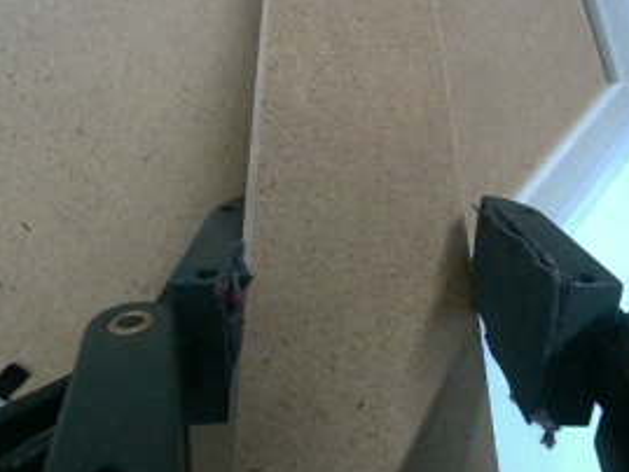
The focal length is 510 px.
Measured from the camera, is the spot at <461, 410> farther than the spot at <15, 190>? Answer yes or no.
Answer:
no
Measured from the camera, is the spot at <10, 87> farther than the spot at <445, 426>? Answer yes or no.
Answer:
yes
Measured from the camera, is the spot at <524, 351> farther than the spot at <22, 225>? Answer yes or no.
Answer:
no
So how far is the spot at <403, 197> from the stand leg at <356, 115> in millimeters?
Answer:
around 18 mm
